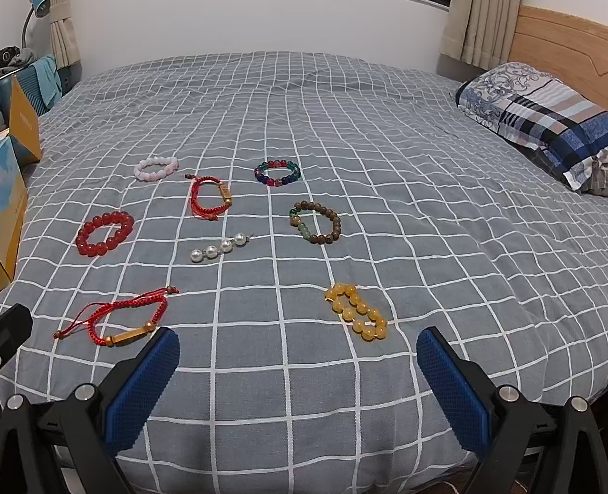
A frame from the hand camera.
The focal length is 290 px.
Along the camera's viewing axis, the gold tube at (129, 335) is 0.187 m out.
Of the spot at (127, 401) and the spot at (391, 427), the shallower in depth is the spot at (127, 401).
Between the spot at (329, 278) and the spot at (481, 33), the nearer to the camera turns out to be the spot at (329, 278).
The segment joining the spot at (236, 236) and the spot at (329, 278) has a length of 0.100 m.
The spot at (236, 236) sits 0.284 m from the camera.
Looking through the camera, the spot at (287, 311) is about 0.223 m away.
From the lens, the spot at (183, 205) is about 0.321 m away.
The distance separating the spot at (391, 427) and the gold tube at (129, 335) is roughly 0.201 m.
